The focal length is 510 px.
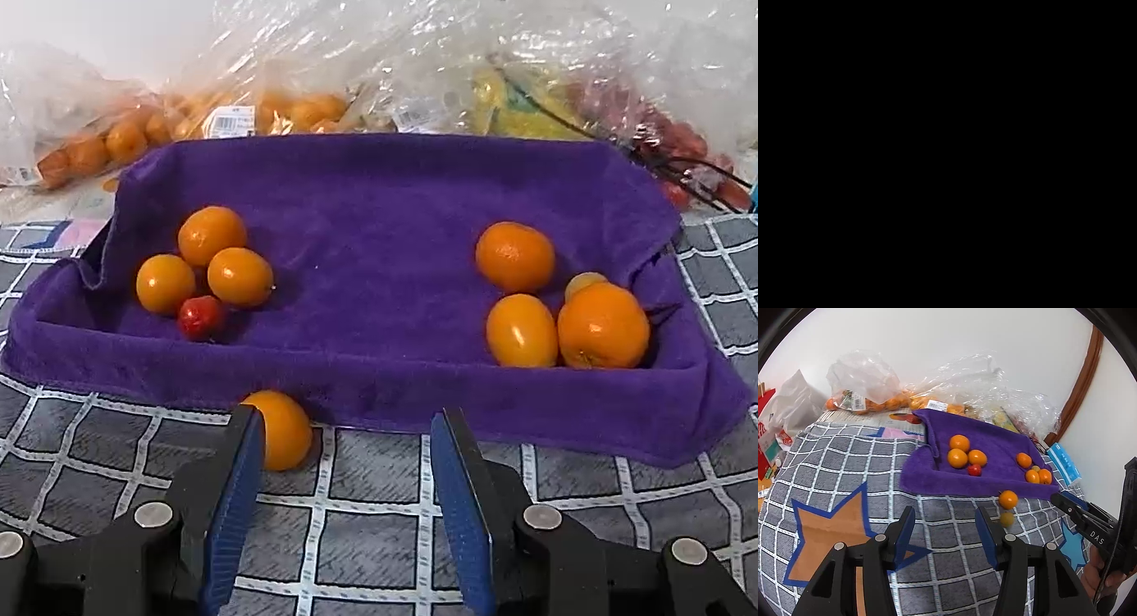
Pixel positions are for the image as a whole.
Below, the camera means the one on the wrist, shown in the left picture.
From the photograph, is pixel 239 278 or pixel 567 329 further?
pixel 239 278

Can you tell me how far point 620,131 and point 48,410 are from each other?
0.417 meters

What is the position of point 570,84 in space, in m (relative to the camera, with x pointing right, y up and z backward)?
(0.144, 0.163, -0.330)

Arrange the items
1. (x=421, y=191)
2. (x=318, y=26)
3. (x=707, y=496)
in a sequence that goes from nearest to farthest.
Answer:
(x=707, y=496) < (x=421, y=191) < (x=318, y=26)

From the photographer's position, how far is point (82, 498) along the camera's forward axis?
0.616ft

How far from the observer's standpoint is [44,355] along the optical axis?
0.226m

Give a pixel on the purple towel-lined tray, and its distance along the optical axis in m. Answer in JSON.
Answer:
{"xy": [388, 390], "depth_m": 0.201}

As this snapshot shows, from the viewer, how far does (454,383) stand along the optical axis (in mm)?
195

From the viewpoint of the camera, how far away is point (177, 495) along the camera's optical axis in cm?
8.1

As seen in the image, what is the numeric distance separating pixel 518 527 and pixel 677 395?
146 mm

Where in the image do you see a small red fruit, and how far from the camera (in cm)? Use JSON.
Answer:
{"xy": [201, 317], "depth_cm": 24.1}

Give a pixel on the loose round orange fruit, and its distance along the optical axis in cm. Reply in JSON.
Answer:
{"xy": [279, 429], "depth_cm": 19.2}

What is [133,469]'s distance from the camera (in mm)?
201

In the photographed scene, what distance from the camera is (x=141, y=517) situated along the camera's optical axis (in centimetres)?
7.3

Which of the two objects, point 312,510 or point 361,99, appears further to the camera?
point 361,99

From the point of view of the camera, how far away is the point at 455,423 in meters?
0.106

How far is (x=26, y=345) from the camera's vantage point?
22.6 cm

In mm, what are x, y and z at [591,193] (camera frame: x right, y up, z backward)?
(142, 75, -312)

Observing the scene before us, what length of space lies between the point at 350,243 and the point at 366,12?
0.217 m
